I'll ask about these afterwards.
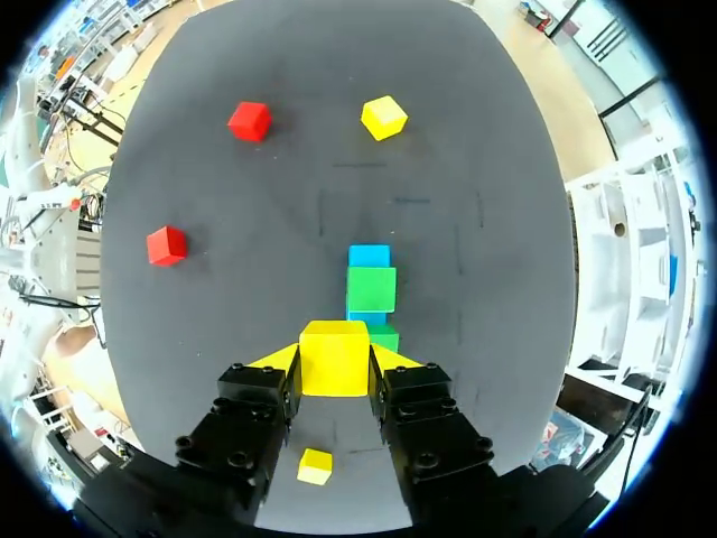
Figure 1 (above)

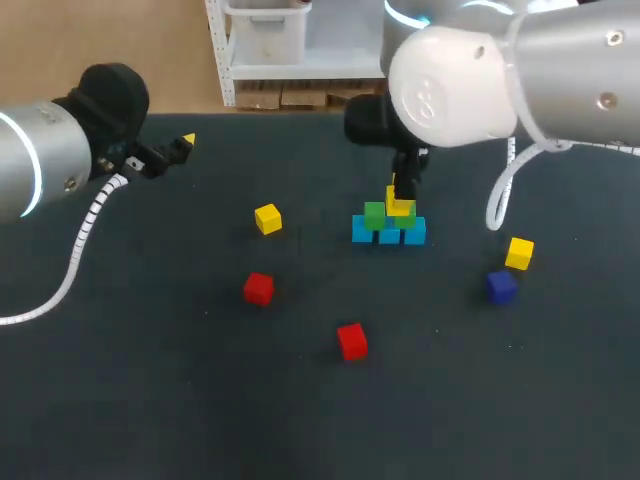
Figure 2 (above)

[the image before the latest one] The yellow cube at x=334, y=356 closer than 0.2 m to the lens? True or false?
true
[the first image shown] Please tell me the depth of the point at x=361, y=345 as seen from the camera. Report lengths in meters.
0.093 m
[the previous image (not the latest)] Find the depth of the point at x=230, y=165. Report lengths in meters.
0.212 m
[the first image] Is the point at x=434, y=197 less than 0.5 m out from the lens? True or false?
true
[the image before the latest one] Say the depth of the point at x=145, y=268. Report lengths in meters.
0.206 m
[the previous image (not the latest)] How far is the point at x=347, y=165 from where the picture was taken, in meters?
0.213 m
